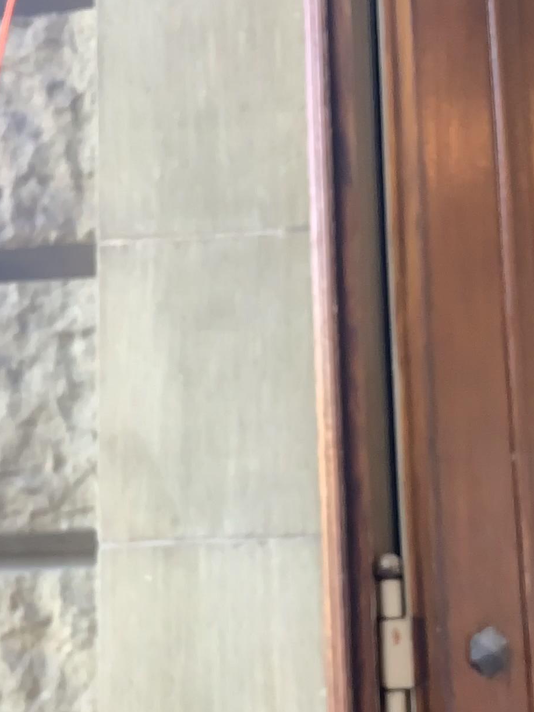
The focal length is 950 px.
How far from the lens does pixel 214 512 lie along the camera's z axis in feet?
4.97

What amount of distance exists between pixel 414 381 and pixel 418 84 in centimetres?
44

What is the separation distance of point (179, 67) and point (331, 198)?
48cm

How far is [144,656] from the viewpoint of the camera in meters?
1.49

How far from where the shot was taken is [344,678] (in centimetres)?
132

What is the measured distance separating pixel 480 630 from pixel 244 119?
913 mm

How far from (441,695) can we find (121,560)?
1.84ft

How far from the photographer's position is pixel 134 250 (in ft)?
5.28

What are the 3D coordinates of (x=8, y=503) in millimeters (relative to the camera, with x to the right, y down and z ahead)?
(-449, 258, 1661)

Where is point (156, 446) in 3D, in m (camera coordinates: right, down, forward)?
(-0.18, 0.15, 1.54)

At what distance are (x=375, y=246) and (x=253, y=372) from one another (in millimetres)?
299

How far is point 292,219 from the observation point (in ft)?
5.17

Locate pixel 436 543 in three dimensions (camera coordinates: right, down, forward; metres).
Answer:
(0.23, 0.26, 1.28)

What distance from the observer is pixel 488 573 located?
1281 millimetres

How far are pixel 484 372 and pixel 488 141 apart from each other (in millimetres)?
350

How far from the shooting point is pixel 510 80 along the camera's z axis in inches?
57.7

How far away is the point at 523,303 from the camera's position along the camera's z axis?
138cm

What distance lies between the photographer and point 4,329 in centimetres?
170
